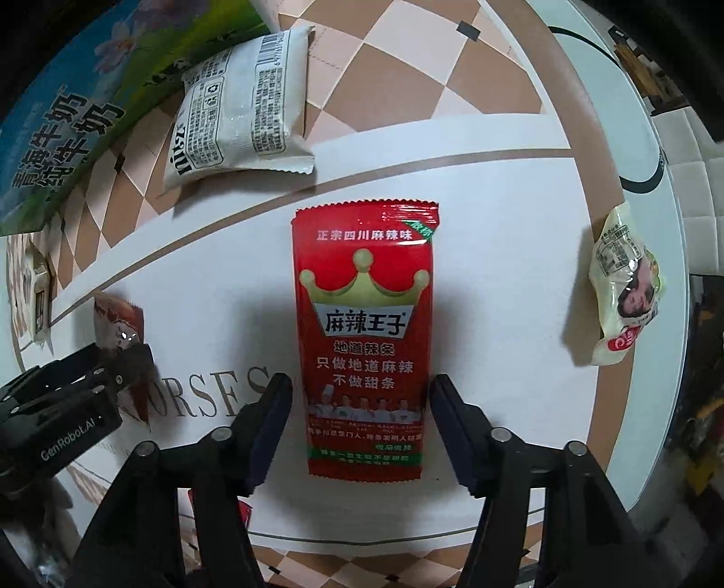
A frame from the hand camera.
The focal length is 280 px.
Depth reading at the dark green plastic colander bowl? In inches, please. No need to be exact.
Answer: no dark green plastic colander bowl visible
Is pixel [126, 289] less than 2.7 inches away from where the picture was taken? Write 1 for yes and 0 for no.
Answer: 0
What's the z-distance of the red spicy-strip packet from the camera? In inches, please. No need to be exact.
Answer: 4 inches
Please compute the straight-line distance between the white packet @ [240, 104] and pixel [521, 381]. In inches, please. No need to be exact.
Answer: 7 inches
